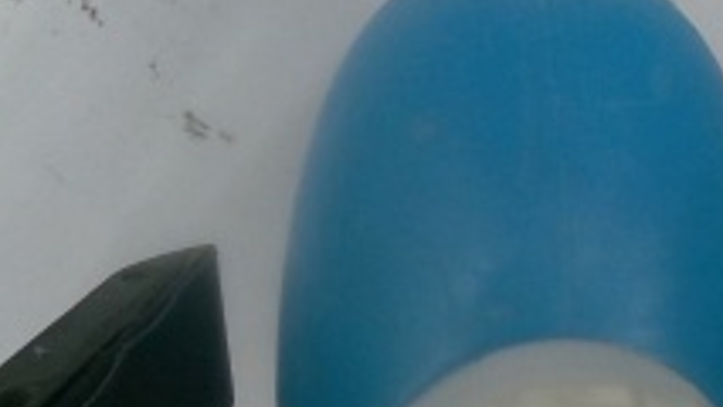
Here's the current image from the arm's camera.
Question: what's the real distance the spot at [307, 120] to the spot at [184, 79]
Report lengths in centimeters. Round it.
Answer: About 4 centimeters apart.

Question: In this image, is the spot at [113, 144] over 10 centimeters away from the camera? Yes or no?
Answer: yes

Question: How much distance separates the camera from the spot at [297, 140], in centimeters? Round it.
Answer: Roughly 23 centimeters.

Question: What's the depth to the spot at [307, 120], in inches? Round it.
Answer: About 9 inches.

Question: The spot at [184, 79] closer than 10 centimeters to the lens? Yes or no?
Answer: no

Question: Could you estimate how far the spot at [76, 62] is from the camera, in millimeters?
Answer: 233 millimeters or so.

